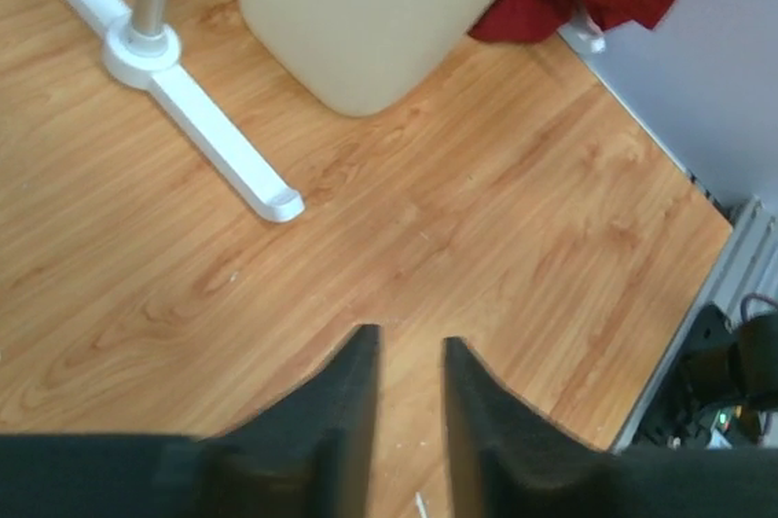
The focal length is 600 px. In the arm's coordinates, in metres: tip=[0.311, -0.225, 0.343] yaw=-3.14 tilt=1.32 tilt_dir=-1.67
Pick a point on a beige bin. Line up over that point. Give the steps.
Beige bin: pixel (363, 0)
Going straight down, the gripper lands at: (240, 464)
Error right in the image ~ 0.027 m
Error up in the image ~ 0.315 m
Image right, in the arm's axes = (cos(yaw), sin(yaw)) = (cos(-3.14), sin(-3.14)) = (-1.000, -0.002)
Image up, in the arm's axes = (-sin(yaw), cos(yaw)) = (0.002, -1.000)
Move = error right * image right + error up * image up = 0.027 * (-1.000, -0.002) + 0.315 * (0.002, -1.000) = (-0.026, -0.315) m
Goal = tip + move = (0.311, -0.225) + (-0.026, -0.315) = (0.285, -0.540) m
Length of the move = sqrt((-0.026)**2 + (-0.315)**2) = 0.316 m
Lined up before moving (within 0.02 m)? 0.316 >= 0.02, so no
